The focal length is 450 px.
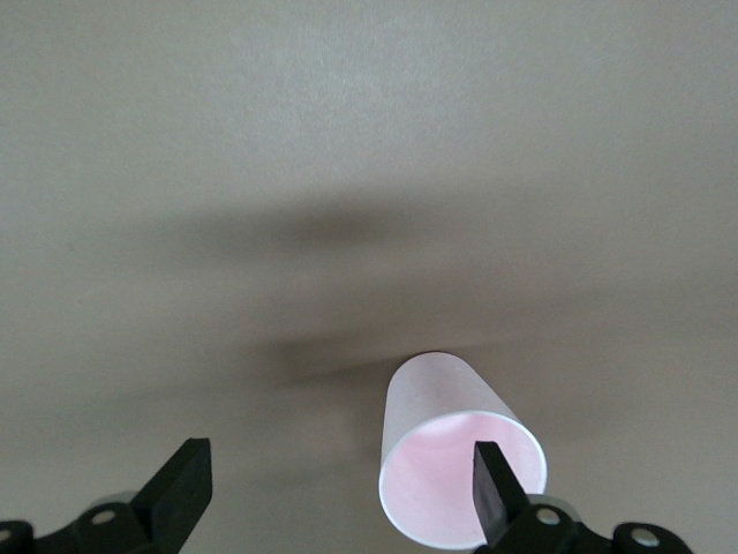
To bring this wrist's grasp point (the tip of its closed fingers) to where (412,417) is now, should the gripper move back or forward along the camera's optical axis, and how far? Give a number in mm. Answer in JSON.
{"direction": "forward", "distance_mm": 39}

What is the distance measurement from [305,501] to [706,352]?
0.910 ft

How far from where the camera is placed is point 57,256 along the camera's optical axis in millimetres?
242

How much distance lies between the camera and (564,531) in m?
0.099

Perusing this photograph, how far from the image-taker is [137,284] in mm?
249

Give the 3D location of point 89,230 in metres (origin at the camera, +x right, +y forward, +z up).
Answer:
(-0.153, 0.239, 0.028)

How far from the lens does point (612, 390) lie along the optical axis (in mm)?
286

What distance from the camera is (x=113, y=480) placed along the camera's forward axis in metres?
0.282

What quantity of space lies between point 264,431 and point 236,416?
0.78 inches

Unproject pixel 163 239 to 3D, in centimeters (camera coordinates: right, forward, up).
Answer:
(-11.5, 24.3, 2.3)

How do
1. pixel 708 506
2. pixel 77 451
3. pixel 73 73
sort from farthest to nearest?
pixel 708 506
pixel 77 451
pixel 73 73

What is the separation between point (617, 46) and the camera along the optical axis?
230mm

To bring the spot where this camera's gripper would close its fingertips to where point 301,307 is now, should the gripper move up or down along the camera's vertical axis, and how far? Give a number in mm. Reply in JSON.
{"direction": "up", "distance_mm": 48}

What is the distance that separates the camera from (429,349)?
10.65 inches

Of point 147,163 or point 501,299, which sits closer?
point 147,163

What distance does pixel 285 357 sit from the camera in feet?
0.874

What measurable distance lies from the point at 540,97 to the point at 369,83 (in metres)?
0.091

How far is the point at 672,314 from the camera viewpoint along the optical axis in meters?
0.274

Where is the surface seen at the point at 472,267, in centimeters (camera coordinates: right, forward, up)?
(5.7, 25.8, 0.9)

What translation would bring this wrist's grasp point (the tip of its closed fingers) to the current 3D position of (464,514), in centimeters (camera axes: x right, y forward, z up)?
(5.8, 6.8, -5.9)

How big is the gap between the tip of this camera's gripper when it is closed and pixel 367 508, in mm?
163

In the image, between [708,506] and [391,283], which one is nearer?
[391,283]

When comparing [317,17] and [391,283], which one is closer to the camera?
[317,17]

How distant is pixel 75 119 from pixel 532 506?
0.261 m

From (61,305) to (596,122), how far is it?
1.027ft

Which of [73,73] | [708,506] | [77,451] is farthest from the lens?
[708,506]
